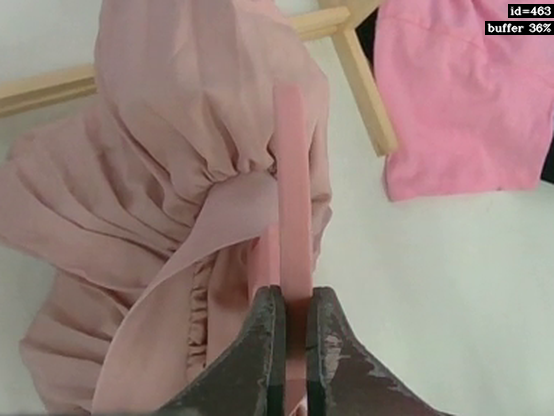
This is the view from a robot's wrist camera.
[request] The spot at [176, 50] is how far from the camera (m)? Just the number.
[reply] 0.259
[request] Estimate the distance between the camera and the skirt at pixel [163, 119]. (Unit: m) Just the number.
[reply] 0.260
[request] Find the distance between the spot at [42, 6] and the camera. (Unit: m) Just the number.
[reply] 0.530
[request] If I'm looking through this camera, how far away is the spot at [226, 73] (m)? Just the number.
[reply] 0.247
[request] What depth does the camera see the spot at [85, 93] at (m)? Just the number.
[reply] 0.525
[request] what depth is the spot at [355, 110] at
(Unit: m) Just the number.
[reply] 0.614
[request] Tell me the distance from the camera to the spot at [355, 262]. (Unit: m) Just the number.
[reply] 0.581
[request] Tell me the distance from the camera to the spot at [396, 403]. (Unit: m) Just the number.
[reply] 0.079
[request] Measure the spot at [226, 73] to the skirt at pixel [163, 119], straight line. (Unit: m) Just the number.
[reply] 0.034
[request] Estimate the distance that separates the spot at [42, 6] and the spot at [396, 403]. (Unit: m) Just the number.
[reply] 0.534
